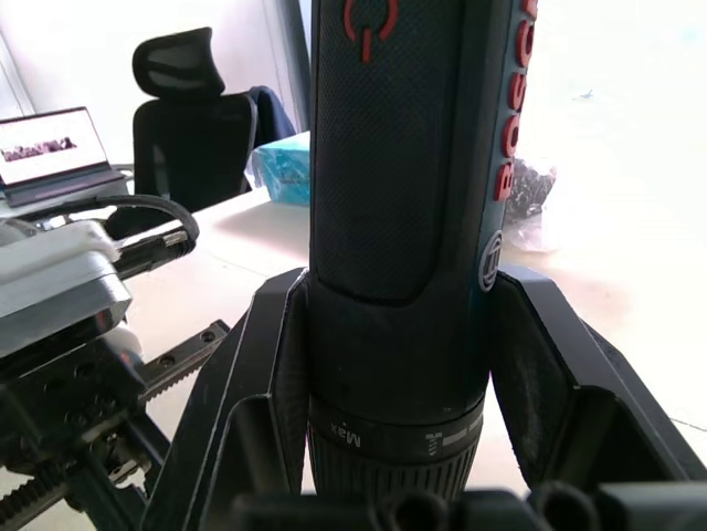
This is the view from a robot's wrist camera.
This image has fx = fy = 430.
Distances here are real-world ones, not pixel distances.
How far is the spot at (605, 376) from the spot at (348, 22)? Close to 6.2 centimeters.
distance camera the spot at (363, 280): Approximately 7.2 centimeters.
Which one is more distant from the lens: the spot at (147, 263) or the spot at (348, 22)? I think the spot at (147, 263).
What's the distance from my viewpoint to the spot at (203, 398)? About 6.0 centimeters.
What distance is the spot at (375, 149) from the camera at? 6.5 centimeters, roughly.
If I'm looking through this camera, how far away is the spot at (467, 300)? I'd estimate 7.2 centimeters.
